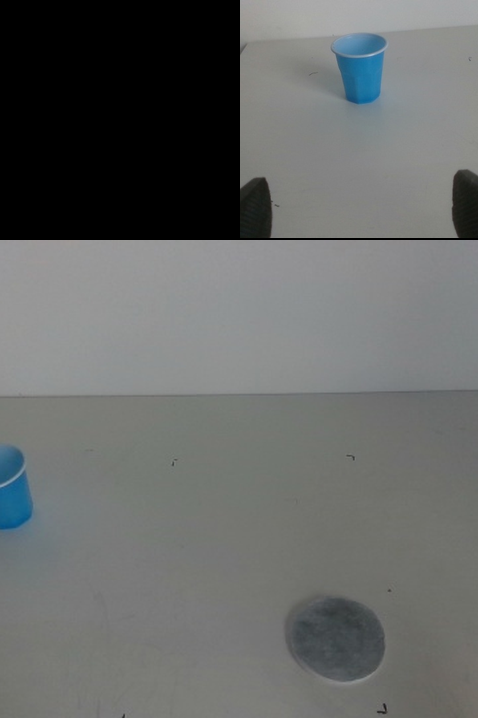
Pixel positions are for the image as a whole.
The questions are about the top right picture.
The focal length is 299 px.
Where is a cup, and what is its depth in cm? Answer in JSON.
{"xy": [360, 68], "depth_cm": 36.4}
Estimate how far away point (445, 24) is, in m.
0.617
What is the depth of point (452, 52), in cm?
52.4
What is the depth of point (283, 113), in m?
0.404
